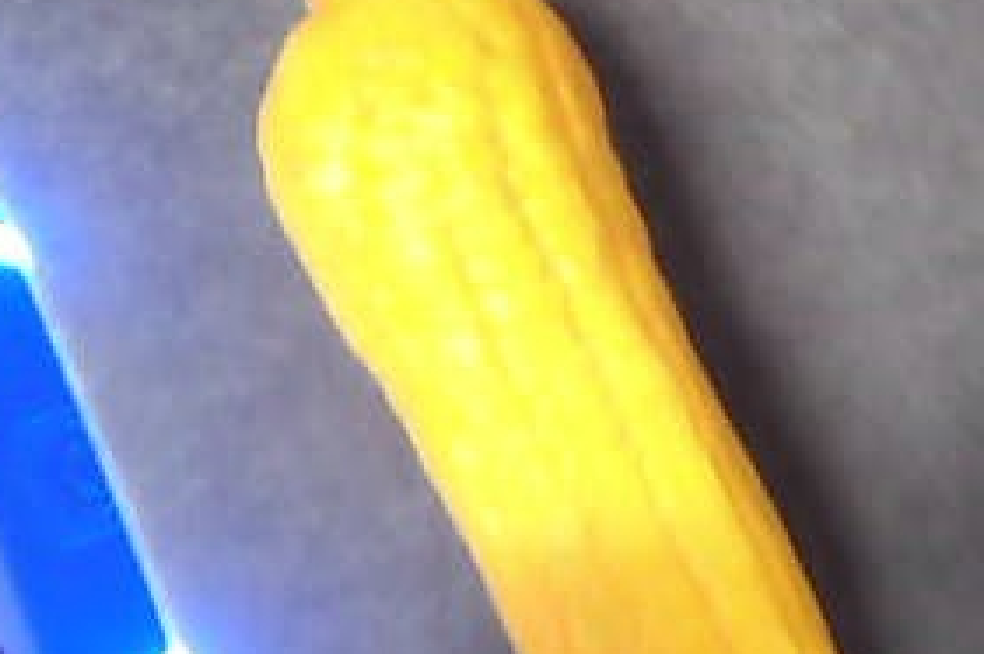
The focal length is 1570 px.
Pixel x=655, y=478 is 1.2 inches above the table.
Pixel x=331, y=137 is 1.3 inches above the table.
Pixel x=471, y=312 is 1.3 inches above the table.
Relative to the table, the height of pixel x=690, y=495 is 1.2 inches.
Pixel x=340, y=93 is 1.3 inches above the table.
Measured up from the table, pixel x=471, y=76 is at 1.3 inches.
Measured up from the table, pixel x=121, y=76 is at 0.0 inches.
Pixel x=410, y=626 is 0.0 inches above the table.
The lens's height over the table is 8.8 inches.
